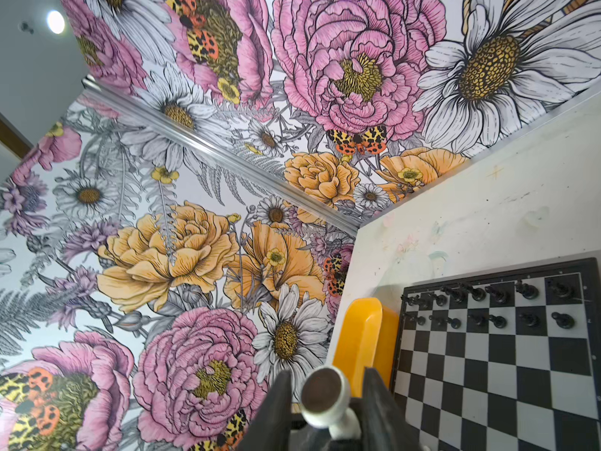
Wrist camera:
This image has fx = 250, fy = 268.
If the centre marker had to be moved to sit on the board located at (515, 387), should the marker go right or left? Right.
Would the centre of the photo get closer to the board located at (515, 387) if the board located at (515, 387) were nudged slightly rightward? No.
